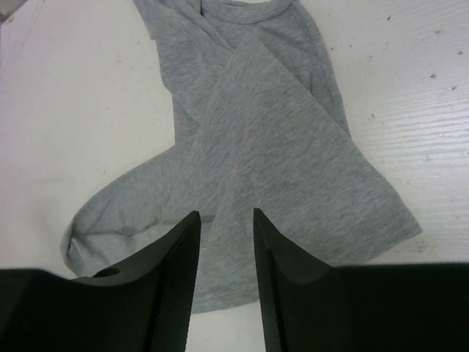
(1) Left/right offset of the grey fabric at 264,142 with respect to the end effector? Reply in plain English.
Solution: Taken left-right from the claw, the grey fabric at 264,142 is located 31 mm to the right.
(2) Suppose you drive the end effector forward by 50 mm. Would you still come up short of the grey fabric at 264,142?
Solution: Yes.
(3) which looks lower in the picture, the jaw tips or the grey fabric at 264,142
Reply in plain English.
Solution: In the picture, the jaw tips appear lower than the grey fabric at 264,142.
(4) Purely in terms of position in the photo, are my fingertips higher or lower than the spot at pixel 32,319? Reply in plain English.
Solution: In the photo, the fingertips appear higher than the spot at pixel 32,319.
